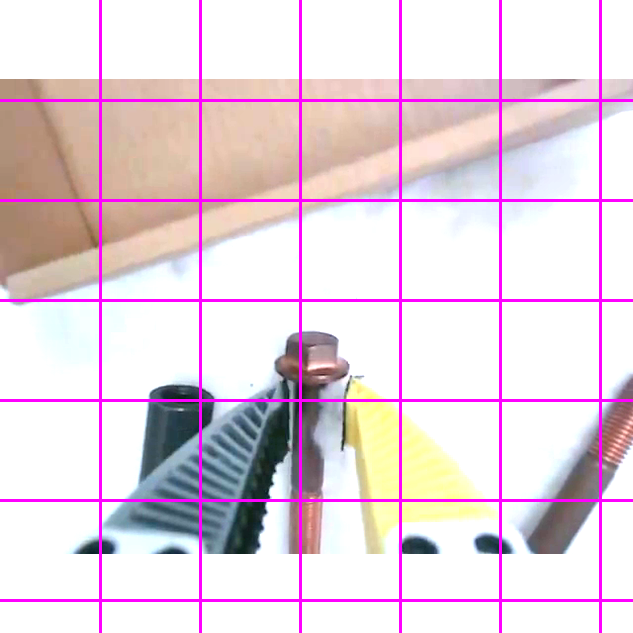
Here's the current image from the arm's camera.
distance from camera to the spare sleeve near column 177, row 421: 5 inches.
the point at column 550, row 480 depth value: 5 inches.
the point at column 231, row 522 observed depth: 3 inches.
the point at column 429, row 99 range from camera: 5 inches.
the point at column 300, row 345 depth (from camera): 4 inches.
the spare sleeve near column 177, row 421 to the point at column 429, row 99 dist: 4 inches.
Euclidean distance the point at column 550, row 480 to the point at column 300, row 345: 4 inches.
